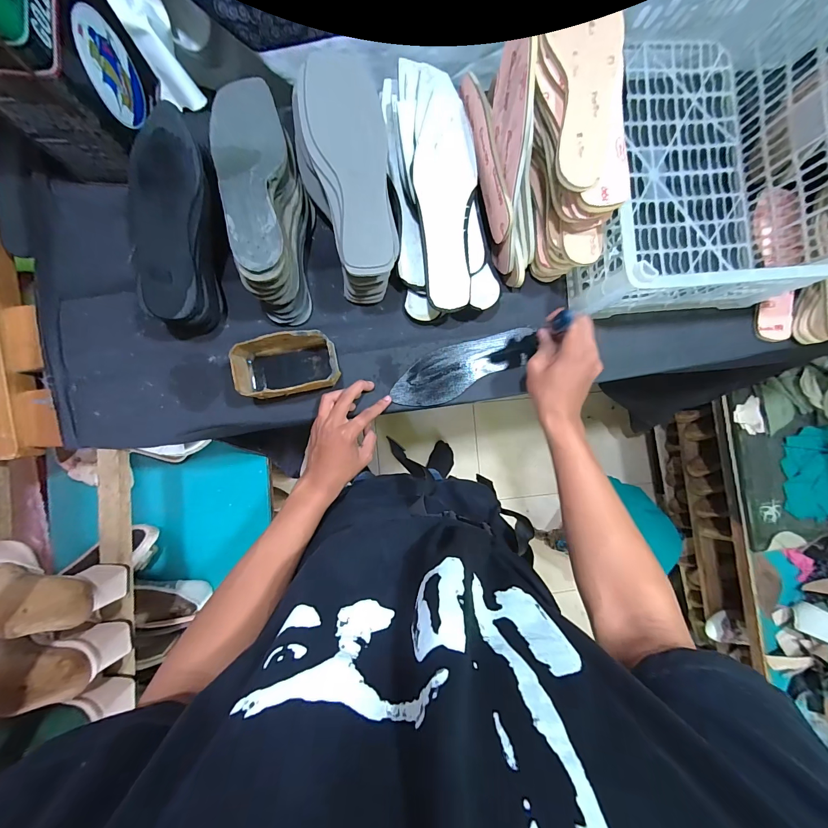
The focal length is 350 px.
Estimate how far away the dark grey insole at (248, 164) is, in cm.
40.8
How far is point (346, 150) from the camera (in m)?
0.408
